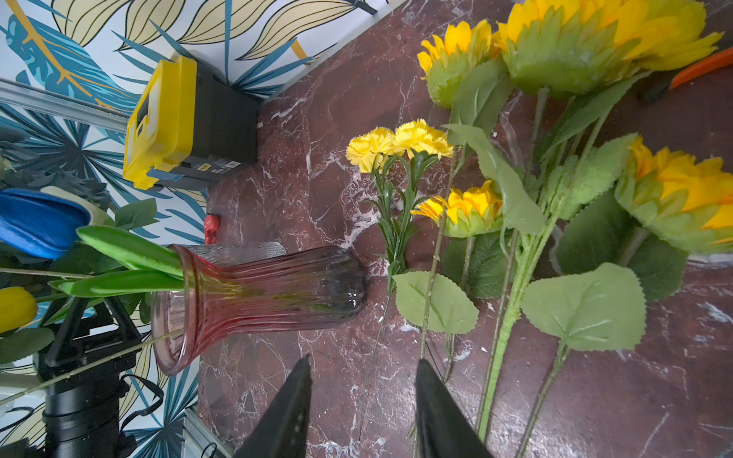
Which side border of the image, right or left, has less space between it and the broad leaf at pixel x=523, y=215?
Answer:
right
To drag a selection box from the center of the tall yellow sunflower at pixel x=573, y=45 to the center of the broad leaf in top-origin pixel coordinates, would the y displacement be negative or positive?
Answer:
positive
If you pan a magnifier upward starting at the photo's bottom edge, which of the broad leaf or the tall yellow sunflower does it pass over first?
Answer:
the broad leaf
